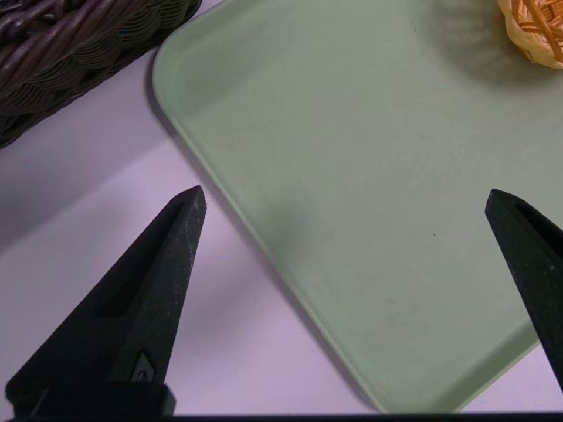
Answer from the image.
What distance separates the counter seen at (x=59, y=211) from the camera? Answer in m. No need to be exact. 0.22
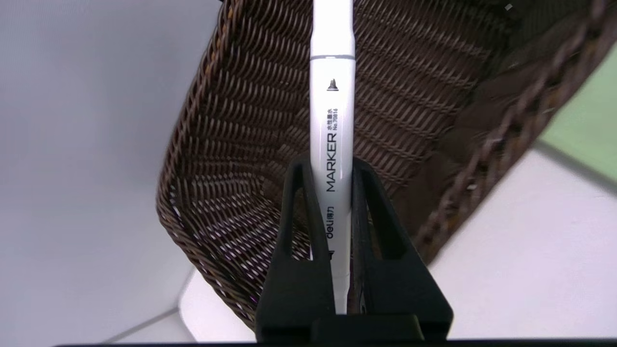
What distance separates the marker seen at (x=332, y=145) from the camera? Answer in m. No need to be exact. 0.14
